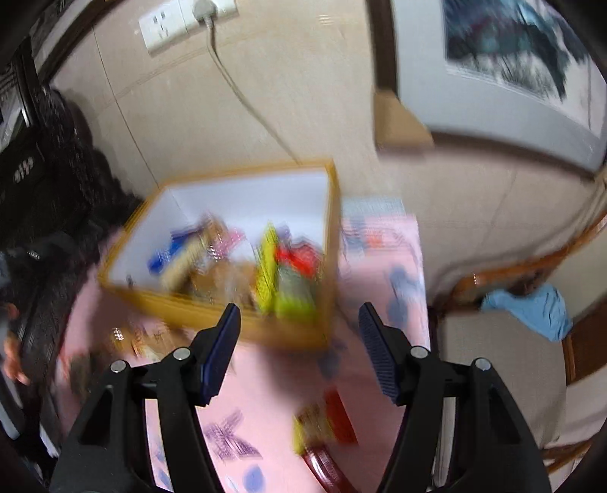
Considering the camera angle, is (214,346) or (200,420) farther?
(200,420)

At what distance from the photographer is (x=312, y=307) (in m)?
0.281

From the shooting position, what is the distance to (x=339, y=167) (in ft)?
1.295

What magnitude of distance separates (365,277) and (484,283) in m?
0.359

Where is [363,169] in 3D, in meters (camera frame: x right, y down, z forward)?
(0.112, -0.142, 0.392)

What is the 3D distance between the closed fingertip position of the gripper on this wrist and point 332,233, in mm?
149

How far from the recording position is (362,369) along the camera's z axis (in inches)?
9.49

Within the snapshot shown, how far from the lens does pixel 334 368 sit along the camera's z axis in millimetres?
248

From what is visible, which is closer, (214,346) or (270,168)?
(214,346)

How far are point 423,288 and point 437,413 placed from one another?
28.3cm

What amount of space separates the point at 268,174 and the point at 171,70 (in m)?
0.265

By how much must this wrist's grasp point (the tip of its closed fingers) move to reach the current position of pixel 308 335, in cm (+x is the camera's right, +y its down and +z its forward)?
(0.5, 4.4, 7.5)

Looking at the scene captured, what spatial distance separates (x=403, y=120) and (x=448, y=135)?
8.2cm

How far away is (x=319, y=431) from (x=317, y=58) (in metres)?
0.464

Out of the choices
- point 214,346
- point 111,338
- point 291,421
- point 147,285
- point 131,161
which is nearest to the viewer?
point 214,346

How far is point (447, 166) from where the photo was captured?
0.350 m

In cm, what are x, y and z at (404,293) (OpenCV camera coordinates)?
(14.2, 6.2, 29.4)

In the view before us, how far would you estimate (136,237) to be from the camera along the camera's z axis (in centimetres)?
32.6

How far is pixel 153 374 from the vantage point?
62 millimetres

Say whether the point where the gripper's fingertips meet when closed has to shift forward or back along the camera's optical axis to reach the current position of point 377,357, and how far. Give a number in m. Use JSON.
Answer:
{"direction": "back", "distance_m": 0.045}

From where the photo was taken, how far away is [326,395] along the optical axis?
0.229 meters

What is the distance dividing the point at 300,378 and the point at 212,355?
8.26 inches

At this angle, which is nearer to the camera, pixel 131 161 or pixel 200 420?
pixel 200 420

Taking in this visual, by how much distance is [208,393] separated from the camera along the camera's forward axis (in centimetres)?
6.2

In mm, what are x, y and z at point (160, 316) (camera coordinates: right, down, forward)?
(-200, 96, 279)

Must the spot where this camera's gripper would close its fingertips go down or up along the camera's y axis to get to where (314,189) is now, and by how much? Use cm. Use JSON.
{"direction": "up", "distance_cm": 12.6}

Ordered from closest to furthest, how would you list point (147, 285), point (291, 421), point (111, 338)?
point (291, 421) → point (111, 338) → point (147, 285)
